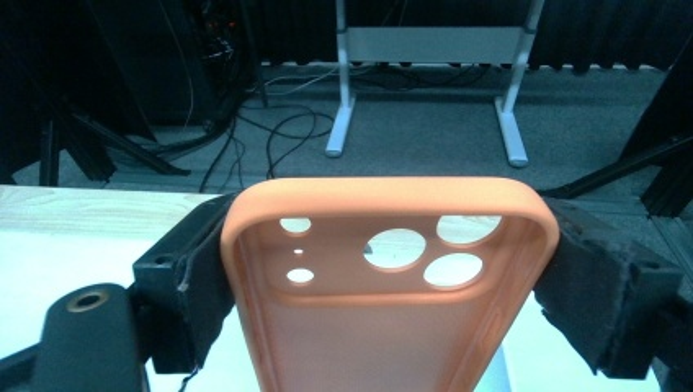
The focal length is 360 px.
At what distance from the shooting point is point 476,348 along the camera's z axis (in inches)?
4.18

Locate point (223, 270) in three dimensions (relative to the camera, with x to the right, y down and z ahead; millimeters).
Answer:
(-27, 17, 79)

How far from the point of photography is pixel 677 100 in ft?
3.299

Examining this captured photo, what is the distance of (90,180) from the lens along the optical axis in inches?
56.56

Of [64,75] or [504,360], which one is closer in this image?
[504,360]

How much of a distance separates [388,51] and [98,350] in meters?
1.640

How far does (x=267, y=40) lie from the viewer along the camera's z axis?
6.524 ft

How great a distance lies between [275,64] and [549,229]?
2.247 metres

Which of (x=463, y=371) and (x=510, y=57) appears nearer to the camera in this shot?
(x=463, y=371)

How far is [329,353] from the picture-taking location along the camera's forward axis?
0.110 meters

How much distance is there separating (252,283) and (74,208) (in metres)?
0.511

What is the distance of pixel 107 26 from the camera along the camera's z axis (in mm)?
1254

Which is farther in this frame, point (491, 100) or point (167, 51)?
point (491, 100)

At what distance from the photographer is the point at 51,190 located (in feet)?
1.636

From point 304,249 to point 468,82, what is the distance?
2012mm

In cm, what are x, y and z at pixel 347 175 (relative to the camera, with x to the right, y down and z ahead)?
(0.6, -7.8, 142.3)

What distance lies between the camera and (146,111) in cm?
151.1

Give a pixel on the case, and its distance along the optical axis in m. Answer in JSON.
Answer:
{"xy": [384, 286], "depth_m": 0.092}
